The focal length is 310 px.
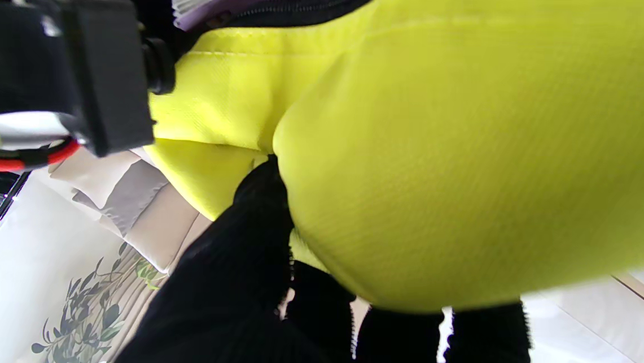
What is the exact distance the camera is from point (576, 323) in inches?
17.74

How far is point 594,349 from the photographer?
1.428ft

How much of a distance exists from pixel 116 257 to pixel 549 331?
911 mm

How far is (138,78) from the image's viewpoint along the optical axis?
0.272ft

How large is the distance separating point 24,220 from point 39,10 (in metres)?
1.106

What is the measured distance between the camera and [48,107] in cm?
8.3

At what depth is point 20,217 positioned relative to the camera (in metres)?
0.855

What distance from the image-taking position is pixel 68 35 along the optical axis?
6.9cm

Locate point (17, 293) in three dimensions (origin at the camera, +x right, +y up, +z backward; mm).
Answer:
(-763, -280, -753)

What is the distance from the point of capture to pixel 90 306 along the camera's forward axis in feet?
2.287

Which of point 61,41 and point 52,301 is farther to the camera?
point 52,301

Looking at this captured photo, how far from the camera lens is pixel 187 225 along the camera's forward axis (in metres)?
0.728

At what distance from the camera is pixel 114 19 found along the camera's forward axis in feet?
0.242

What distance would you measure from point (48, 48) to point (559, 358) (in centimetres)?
62.5

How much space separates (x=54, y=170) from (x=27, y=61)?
1.109m

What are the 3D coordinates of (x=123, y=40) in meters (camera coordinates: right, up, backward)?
(-0.050, 0.035, -0.077)

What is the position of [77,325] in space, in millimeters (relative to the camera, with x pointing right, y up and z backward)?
(-553, -325, -683)

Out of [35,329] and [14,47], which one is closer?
[14,47]

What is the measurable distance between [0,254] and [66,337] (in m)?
0.359

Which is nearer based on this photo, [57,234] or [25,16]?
[25,16]

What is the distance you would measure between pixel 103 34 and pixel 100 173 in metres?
0.994
